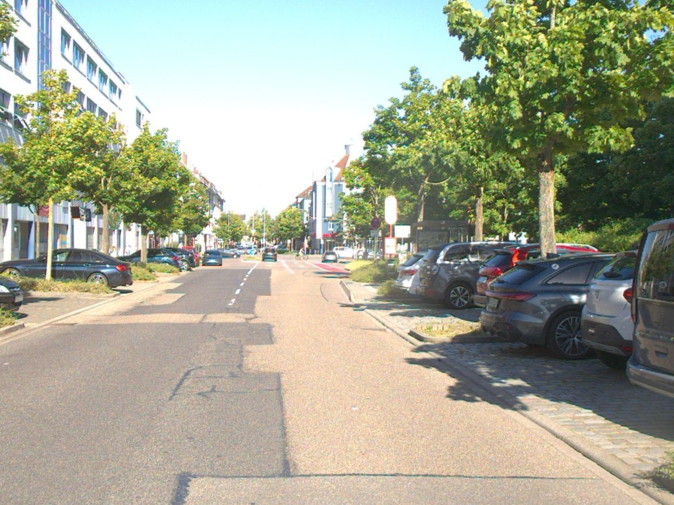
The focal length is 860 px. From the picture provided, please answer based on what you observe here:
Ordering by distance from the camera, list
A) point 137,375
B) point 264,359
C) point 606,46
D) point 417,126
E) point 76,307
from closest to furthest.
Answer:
point 137,375 < point 264,359 < point 606,46 < point 76,307 < point 417,126

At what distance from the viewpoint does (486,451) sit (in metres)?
6.78

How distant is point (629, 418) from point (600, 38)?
24.5 ft

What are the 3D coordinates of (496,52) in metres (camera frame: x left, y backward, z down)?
(-2.75, -15.01, -3.31)

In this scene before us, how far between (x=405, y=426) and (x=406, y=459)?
3.91ft

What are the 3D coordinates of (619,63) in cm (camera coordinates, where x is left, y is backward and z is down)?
(-508, -1574, -325)

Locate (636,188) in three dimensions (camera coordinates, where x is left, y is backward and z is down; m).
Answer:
(-15.11, -44.24, -3.06)

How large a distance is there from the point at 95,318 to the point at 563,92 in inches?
411

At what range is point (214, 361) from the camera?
37.2ft

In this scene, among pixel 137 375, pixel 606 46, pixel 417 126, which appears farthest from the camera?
pixel 417 126

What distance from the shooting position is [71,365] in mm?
10696

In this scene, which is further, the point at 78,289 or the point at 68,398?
the point at 78,289

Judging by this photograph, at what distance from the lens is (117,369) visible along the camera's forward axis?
10.4 metres

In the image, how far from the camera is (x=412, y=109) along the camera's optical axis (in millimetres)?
38057

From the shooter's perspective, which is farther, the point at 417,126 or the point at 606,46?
the point at 417,126

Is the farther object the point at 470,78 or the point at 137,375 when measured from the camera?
the point at 470,78

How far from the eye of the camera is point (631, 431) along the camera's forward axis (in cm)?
741

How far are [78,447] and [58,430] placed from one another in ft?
2.25

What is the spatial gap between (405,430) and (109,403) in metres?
2.86

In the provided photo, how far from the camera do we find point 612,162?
44.4m

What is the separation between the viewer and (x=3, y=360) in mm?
11369

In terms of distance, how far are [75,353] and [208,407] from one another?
15.3ft

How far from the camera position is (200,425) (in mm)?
7286
